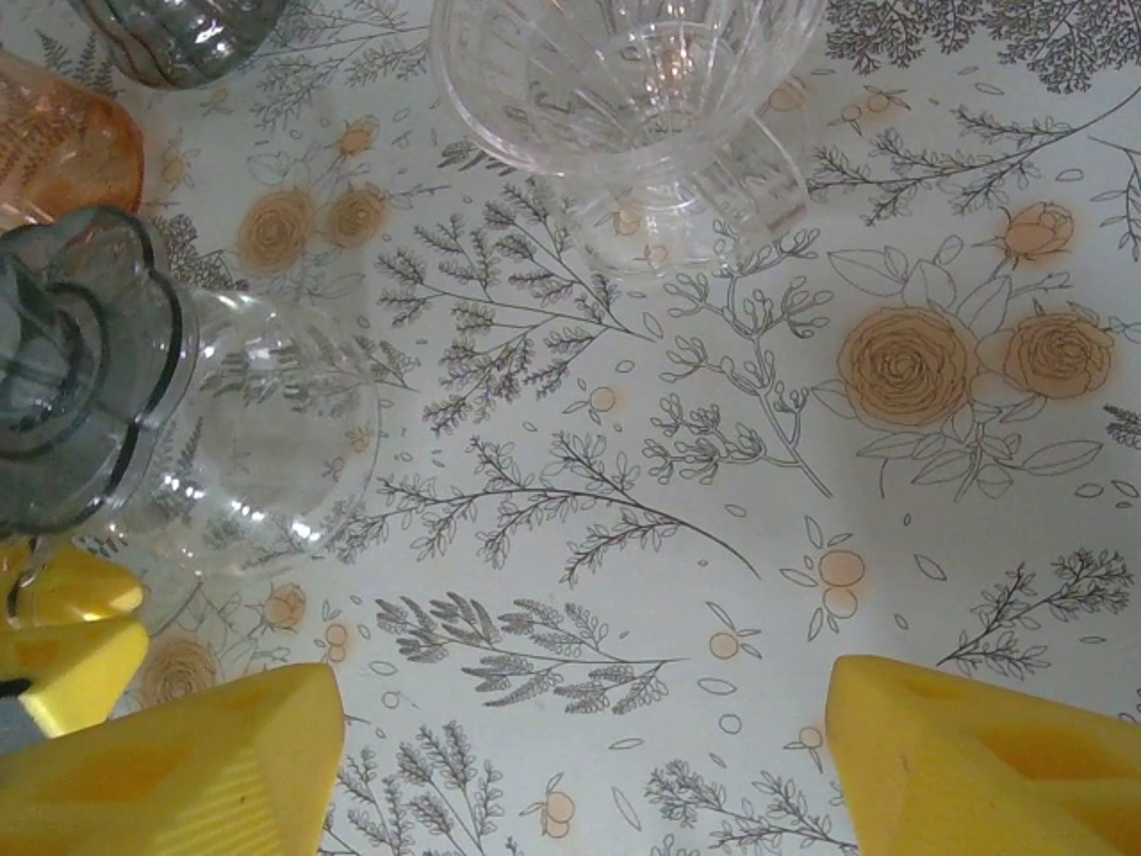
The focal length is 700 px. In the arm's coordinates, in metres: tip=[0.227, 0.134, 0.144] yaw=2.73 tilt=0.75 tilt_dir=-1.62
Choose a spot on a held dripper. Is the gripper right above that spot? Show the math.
Held dripper: at (107, 357)
Spot straight below the gripper: (716, 643)
Gap right in the picture ≈ -0.122 m
Gap up in the picture ≈ 0.070 m
Picture right, in the arm's axes = (cos(yaw), sin(yaw)) = (cos(2.73), sin(2.73)) = (-0.916, 0.400)
Picture up, in the arm's axes = (-sin(yaw), cos(yaw)) = (-0.400, -0.916)
Move = gap right × picture right + gap up × picture up = -0.122 × (-0.916, 0.400) + 0.070 × (-0.400, -0.916) = (0.084, -0.113) m
Goal = tip + move = (0.227, 0.134) + (0.084, -0.113) = (0.311, 0.021) m
Distance to move = √(0.084² + (-0.113)²) = 0.141 m
Lined up (within 0.02 m)? 0.141 ≥ 0.02, so no
